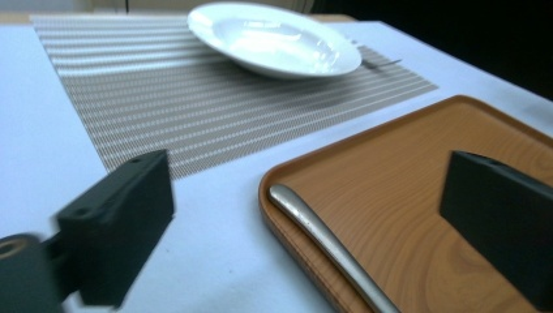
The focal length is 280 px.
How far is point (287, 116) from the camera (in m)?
0.278
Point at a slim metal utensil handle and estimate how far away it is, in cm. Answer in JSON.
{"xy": [284, 198], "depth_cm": 18.4}
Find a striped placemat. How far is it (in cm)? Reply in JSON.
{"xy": [162, 95], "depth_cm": 25.8}
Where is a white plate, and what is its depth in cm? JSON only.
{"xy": [277, 42], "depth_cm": 39.9}
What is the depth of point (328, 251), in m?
0.164
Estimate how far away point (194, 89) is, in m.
0.278
